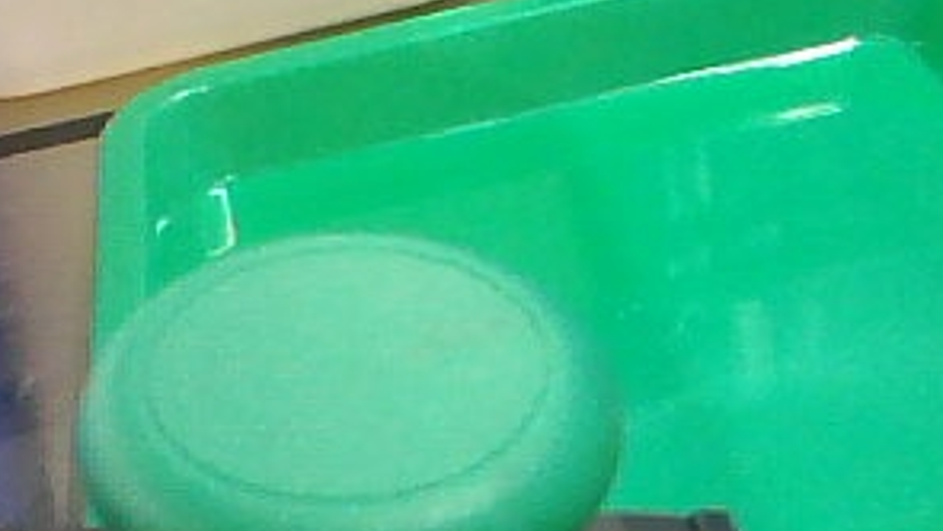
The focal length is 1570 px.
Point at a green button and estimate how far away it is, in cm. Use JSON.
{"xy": [346, 427], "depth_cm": 10.1}
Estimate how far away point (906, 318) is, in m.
0.367
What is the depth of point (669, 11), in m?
0.470
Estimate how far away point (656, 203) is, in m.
0.426
